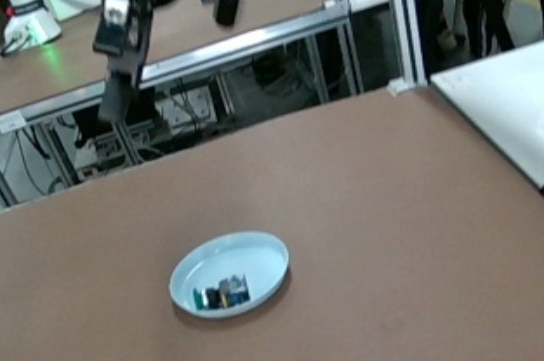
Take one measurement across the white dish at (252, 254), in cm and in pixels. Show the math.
Physical size ≈ 17.9 cm
Edge pixels: (169, 287), (286, 264)
Size in the image = √((286 − 169)² + (287 − 264)²) = 119 px
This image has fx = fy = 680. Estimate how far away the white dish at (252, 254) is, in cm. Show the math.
Distance from the camera = focal length × physical size / size in the image = 680 × 17.9 / 119 = 102.3 cm
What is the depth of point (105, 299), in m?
1.063
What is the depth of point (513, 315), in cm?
82.4
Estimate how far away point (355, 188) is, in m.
1.140
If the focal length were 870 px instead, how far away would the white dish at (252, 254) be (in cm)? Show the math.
Distance from the camera = focal length × physical size / size in the image = 870 × 17.9 / 119 = 130.9 cm
